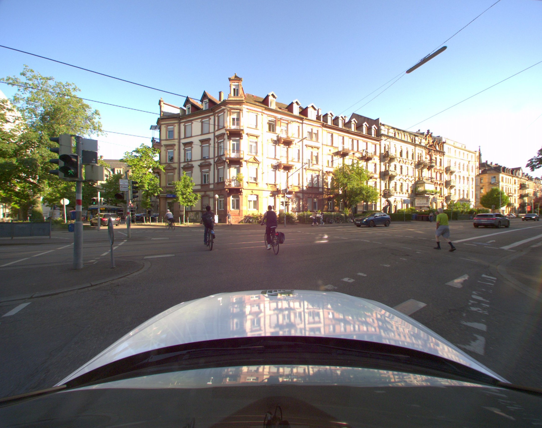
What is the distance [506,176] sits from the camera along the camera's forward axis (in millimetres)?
72295

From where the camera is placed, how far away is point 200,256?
6653 millimetres

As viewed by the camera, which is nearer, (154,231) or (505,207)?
(154,231)

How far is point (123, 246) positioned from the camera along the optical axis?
29.4 ft

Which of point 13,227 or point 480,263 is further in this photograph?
point 13,227

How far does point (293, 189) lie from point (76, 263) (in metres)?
26.6

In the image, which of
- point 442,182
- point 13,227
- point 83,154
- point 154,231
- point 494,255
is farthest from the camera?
point 442,182

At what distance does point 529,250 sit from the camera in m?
8.58

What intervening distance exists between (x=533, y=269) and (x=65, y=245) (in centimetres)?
1717

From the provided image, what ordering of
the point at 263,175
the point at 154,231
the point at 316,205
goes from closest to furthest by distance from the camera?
1. the point at 154,231
2. the point at 263,175
3. the point at 316,205

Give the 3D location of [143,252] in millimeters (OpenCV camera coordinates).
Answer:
(-4852, 1448, 7497)

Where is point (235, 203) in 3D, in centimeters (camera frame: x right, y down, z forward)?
(-517, -120, 2668)

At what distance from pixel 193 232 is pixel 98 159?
9788 millimetres

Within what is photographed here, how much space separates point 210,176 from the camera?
28679mm

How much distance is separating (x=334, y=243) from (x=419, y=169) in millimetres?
48490

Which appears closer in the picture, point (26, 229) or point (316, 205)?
point (26, 229)

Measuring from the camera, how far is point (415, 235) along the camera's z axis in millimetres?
13667

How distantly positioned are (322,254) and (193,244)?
5891 millimetres

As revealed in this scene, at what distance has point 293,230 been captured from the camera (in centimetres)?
1799

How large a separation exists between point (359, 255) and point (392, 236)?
22.9 ft

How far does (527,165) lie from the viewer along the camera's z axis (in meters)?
30.5

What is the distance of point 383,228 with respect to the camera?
63.8 ft

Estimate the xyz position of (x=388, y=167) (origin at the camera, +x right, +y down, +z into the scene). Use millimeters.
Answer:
(22802, -8952, 40766)
